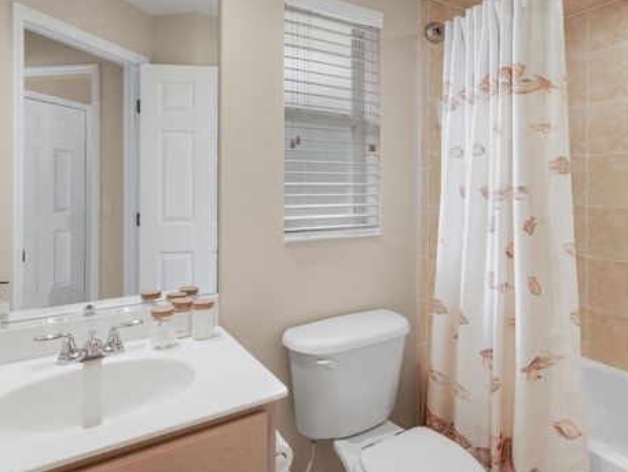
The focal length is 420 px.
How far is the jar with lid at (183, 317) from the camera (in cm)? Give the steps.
Edges: (181, 297), (186, 337)
True size ≈ 12.7 cm
Size in the image = √((186 - 181)² + (337 - 297)²) = 40 px
Distance = focal length × true size / size in the image = 420 × 12.7 / 40 = 133.3 cm
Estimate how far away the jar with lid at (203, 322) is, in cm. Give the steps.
Edges: (203, 299), (203, 340)
True size ≈ 12.7 cm
Size in the image = 340 - 299 = 41 px
Distance = focal length × true size / size in the image = 420 × 12.7 / 41 = 130.1 cm
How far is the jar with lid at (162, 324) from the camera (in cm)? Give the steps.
Edges: (162, 305), (162, 349)
True size ≈ 13.0 cm
Size in the image = 349 - 305 = 44 px
Distance = focal length × true size / size in the image = 420 × 13.0 / 44 = 124.1 cm
